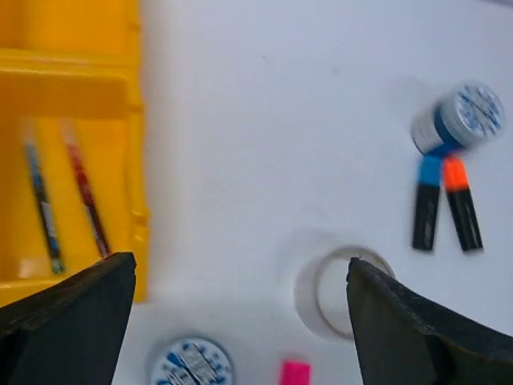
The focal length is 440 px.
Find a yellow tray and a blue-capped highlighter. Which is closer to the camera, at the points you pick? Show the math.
Yellow tray: pixel (15, 31), depth ≈ 38.5 cm
Blue-capped highlighter: pixel (430, 170), depth ≈ 47.7 cm
Compare the depths: 38.5 < 47.7
Answer: yellow tray
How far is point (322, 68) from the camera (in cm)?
48.6
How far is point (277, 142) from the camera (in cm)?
44.9
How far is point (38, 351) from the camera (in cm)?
8.6
